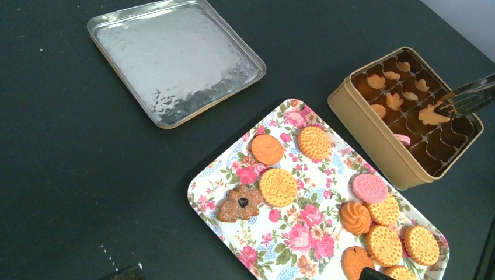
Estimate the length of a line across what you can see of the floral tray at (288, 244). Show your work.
True span: about 18.2 cm
Edge pixels: (237, 141), (342, 252)
Span in pixels = sqrt((342 - 237)^2 + (252 - 141)^2) = 153 px
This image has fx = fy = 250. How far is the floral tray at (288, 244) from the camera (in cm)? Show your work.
Depth = focal length * true span / span in pixels = 250 * 18.2 / 153 = 29.7 cm
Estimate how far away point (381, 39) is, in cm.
50.9
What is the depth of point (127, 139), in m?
0.29
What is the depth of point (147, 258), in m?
0.25
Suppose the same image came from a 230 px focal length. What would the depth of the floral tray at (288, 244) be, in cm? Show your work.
Depth = focal length * true span / span in pixels = 230 * 18.2 / 153 = 27.4 cm
